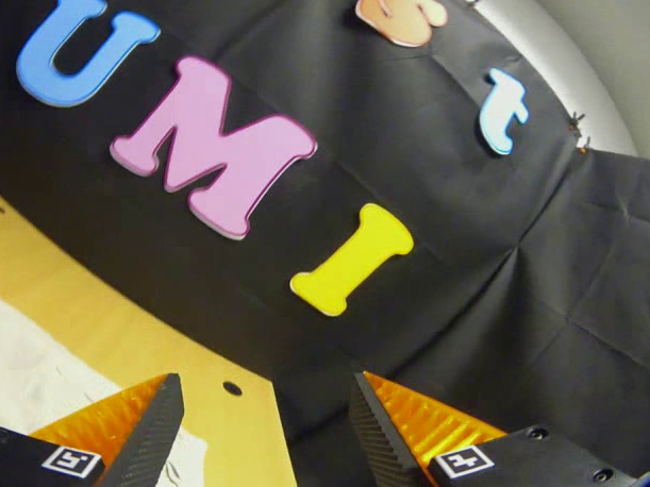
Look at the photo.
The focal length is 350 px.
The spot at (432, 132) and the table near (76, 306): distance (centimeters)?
~93.1 centimeters
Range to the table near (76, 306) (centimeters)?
Roughly 55.6 centimeters from the viewpoint.
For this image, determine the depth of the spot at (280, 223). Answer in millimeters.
Estimated at 752 millimeters.
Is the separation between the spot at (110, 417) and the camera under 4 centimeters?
No.
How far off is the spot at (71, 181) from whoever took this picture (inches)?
The depth is 24.1 inches.
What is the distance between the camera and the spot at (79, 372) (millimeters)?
About 406 millimeters.
